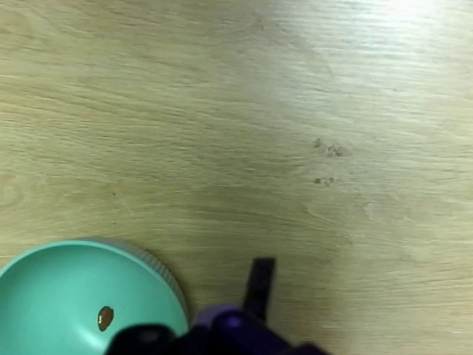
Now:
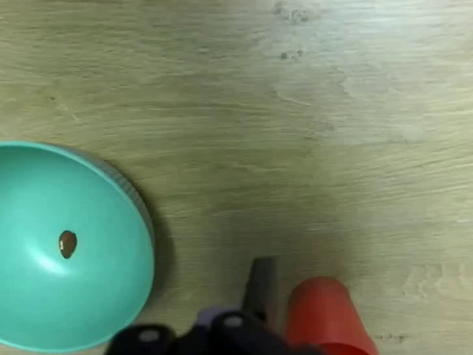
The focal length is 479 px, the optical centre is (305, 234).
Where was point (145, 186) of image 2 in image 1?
[182, 275]
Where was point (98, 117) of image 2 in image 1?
[150, 213]
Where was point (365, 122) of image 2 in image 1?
[380, 241]
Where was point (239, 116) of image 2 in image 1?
[273, 225]
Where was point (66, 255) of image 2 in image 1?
[102, 328]
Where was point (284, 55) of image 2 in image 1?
[317, 180]
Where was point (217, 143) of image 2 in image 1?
[250, 245]
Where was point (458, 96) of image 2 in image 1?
[462, 229]
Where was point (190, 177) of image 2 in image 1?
[222, 271]
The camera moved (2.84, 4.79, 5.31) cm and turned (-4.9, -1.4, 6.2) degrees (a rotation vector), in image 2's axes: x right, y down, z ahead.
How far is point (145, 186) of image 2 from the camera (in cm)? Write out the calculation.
Match in image 1: (182, 275)
Lens distortion: small
Corrected for the turn = (182, 275) rotated by (4.9, 1.4, -6.2) degrees = (198, 246)
Disparity in y = 246 − 186 = 60 px
Pixels from centre = 246 − 234 = 12 px
Depth = (focal length × move down − pixels from centre × move ahead) ÷ disparity = (479 × 4.79 − 12 × 5.31) ÷ 60 = (2294.41 − 63.72) ÷ 60 = 2230.69 ÷ 60 = 37.2 cm
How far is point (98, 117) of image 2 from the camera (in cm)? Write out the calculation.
Match in image 1: (150, 213)
Lens distortion: small
Corrected for the turn = (150, 213) rotated by (4.9, 1.4, -6.2) degrees = (158, 188)
Disparity in y = 188 − 117 = 71 px
Pixels from centre = 188 − 234 = -46 px
Depth = (focal length × move down − pixels from centre × move ahead) ÷ disparity = (479 × 4.79 − (-46) × 5.31) ÷ 71 = (2294.41 − (-244.26)) ÷ 71 = 2538.67 ÷ 71 = 35.8 cm
